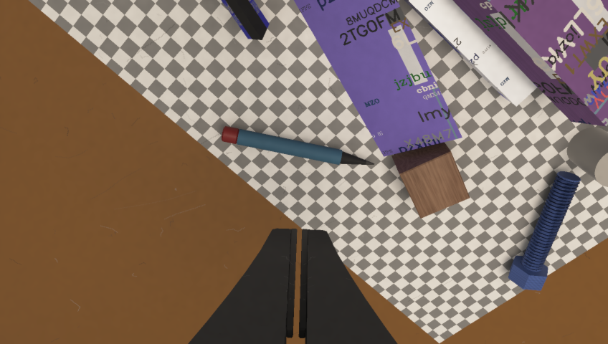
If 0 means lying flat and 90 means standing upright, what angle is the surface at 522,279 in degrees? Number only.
60
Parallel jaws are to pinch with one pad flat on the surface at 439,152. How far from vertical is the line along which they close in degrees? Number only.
89
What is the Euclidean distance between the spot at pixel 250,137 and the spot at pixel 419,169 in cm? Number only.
11.7
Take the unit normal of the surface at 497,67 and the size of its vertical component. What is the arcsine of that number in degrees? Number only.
90
